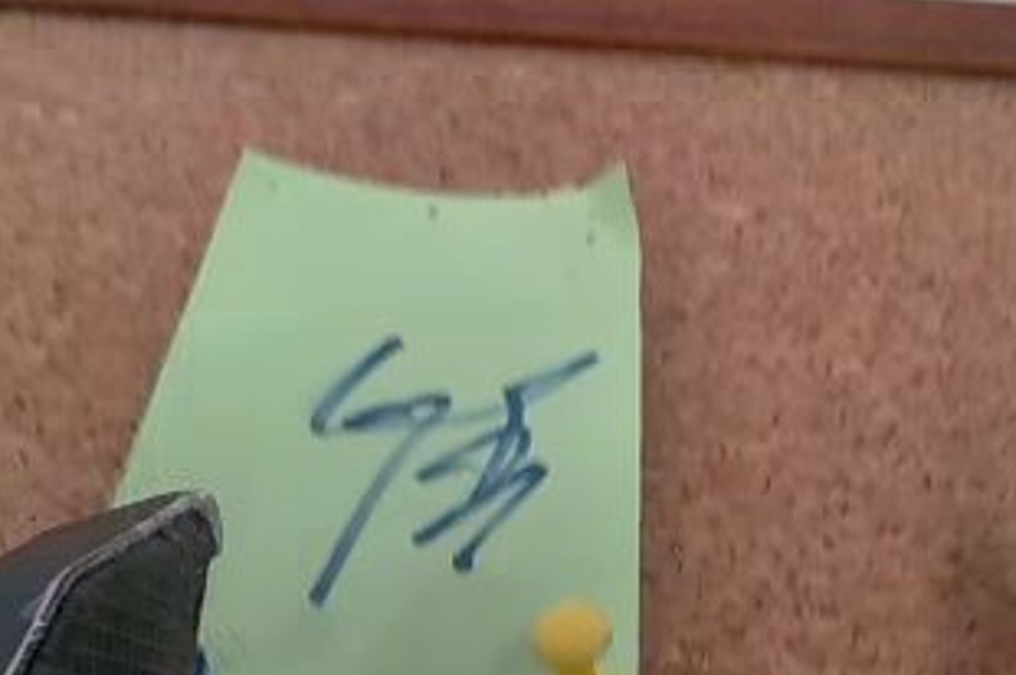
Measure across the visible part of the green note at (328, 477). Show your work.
Actual size ≈ 5.4 cm
Edges: (126, 474), (640, 483)
Apparent size = √((640 − 126)² + (483 − 474)²) = 514 px
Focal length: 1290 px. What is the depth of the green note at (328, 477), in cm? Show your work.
Depth = focal length × actual size ÷ apparent size = 1290 × 5.4 ÷ 514 = 13.6 cm
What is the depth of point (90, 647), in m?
0.078
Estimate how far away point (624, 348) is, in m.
0.145
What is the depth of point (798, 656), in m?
0.121
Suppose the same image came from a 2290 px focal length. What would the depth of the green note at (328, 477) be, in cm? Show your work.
Depth = focal length × actual size ÷ apparent size = 2290 × 5.4 ÷ 514 = 24.1 cm
